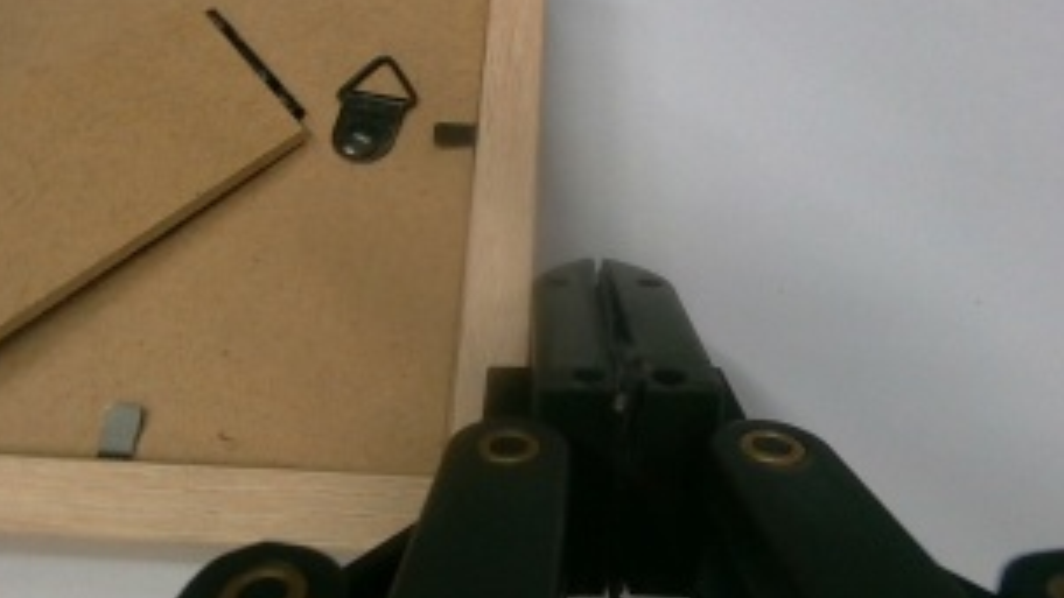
Prompt: gripper aperture needed for the small metal clip near column 369, row 124? Report lengths in mm.
Response: 11

Prompt: Compute the depth of the small metal clip near column 369, row 124 in camera coordinates. Report lengths in mm.
Response: 116

